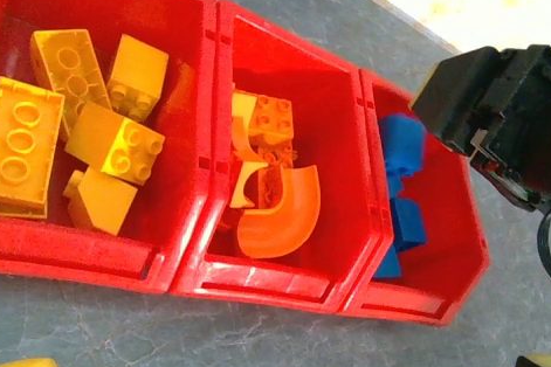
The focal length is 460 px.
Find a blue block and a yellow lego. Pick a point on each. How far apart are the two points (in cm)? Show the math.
Blue block: pixel (406, 214), depth ≈ 39.2 cm
Yellow lego: pixel (138, 69), depth ≈ 28.9 cm
Offset across the image ≈ 21.8 cm
Depth offset = 39.2 − 28.9 = 10.3 cm
Straight-line distance = √(offset across the image² + depth offset²) = √(21.8² + 10.3²) = 24.1 cm
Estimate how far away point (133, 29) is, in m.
0.29
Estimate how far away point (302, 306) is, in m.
0.30
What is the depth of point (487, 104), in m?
0.25
